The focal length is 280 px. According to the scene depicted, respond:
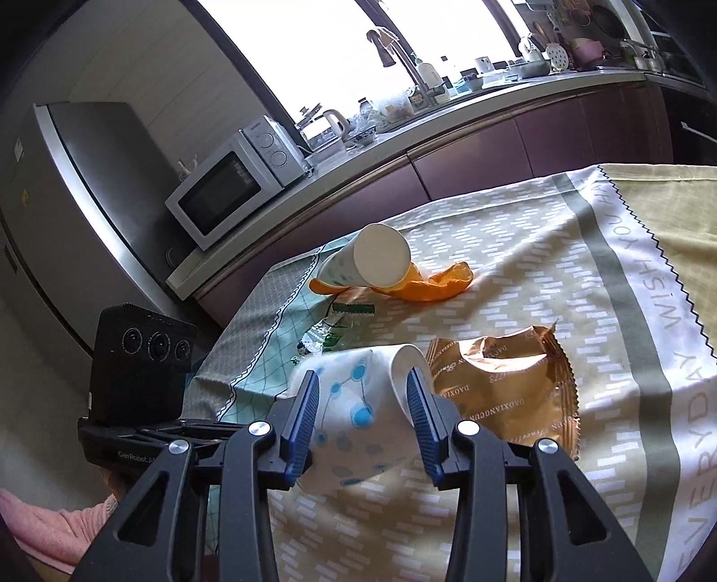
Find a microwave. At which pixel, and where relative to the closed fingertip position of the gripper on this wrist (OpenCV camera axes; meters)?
[233,178], offset (-0.402, -0.452, 0.605)

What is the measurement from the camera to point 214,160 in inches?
26.92

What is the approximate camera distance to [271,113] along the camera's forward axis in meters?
0.940

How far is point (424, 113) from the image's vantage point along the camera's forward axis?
2.895 ft

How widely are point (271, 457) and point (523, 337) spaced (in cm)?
14.3

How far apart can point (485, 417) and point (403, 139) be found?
64.4 centimetres

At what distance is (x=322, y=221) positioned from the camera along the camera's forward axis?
2.177 feet

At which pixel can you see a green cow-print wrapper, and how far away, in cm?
[331, 334], 27.9 cm

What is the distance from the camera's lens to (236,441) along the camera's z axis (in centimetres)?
7.1

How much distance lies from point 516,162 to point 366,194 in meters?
0.446

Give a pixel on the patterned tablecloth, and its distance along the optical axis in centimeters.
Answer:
(559,268), 17.9 centimeters

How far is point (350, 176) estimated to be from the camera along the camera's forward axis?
1.990 ft

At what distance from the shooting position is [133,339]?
0.413 ft

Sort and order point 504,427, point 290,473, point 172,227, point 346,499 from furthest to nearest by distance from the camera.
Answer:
point 172,227
point 346,499
point 504,427
point 290,473

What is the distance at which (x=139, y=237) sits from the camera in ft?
2.099

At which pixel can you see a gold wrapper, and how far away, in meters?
(498, 384), 0.133 meters

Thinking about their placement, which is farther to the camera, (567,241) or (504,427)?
(567,241)

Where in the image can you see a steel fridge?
(67, 201)

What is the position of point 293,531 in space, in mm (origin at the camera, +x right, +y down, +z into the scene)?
(-45, 151, 138)

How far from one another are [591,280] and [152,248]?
1015mm

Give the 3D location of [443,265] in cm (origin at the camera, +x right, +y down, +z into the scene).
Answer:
(8.2, -4.4, 26.3)

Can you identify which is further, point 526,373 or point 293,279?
point 293,279
